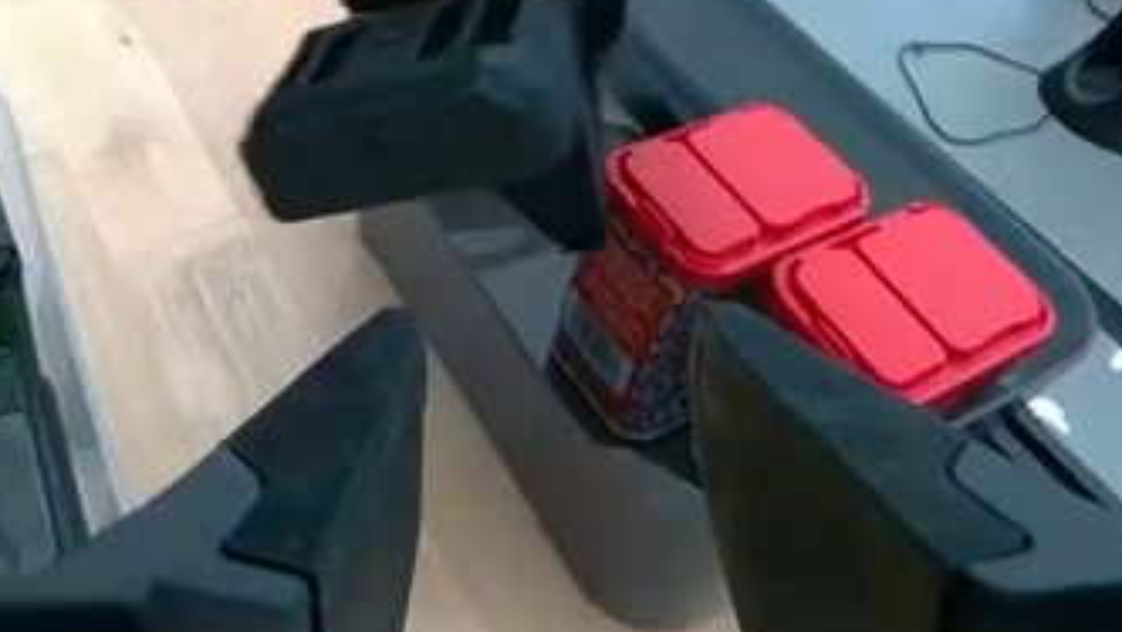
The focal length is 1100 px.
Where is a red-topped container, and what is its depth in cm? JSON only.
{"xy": [904, 295], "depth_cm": 27.2}
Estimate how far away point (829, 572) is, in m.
0.074
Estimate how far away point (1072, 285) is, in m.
0.286
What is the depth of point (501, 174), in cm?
17.9
